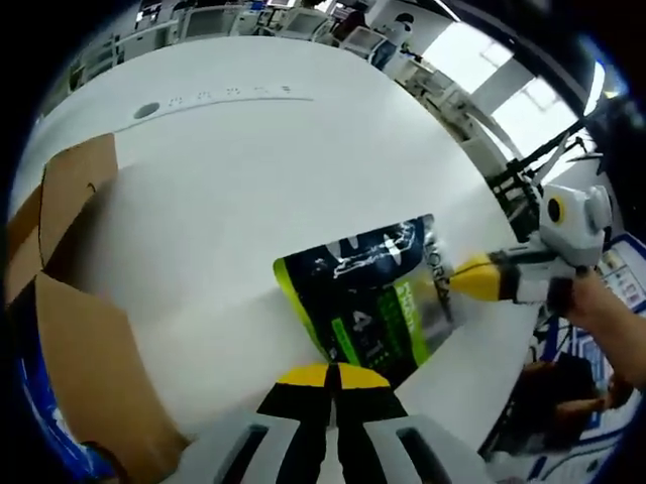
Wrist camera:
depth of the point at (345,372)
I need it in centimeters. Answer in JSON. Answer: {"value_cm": 9.8}
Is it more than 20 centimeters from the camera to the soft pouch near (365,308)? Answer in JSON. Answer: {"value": false}
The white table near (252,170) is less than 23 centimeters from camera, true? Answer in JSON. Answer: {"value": true}
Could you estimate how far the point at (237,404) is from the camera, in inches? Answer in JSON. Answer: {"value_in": 4.2}
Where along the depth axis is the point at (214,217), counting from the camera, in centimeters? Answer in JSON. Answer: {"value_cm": 14.5}
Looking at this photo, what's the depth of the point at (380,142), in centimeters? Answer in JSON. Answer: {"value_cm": 27.3}
